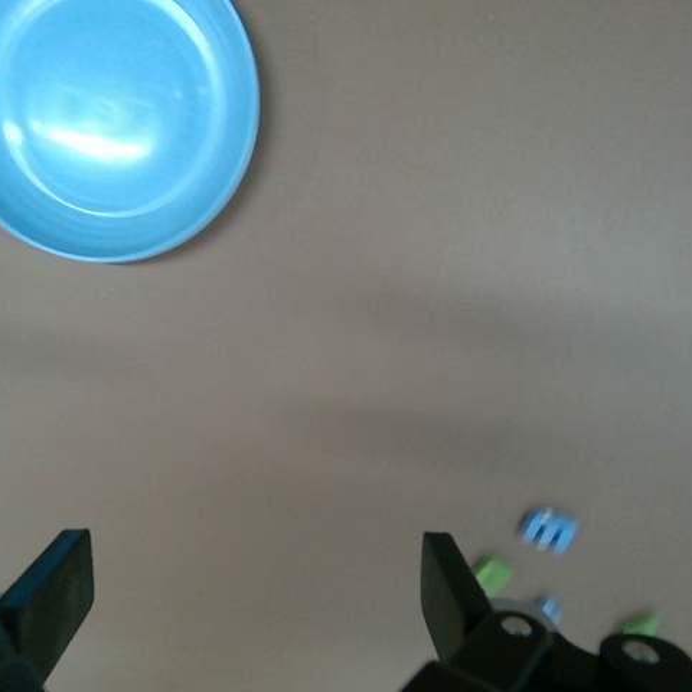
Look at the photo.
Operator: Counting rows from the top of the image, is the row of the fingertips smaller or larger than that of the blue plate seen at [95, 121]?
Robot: larger
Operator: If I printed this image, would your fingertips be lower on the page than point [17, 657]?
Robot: no
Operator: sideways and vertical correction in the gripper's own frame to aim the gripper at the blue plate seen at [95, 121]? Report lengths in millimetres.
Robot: left by 118 millimetres / up by 194 millimetres
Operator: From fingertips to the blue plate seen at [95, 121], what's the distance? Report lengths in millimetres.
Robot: 314 millimetres
